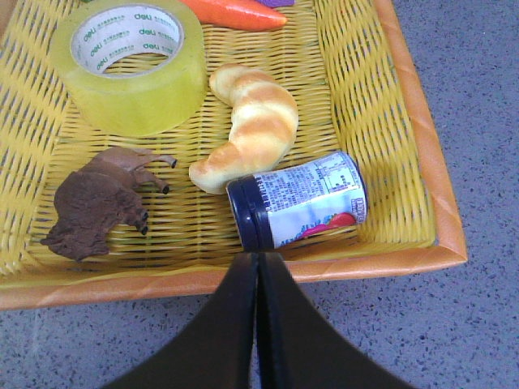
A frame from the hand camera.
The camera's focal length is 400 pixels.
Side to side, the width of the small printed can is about 0.043 m.
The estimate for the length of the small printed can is 0.079 m.
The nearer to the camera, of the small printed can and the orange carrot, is the small printed can.
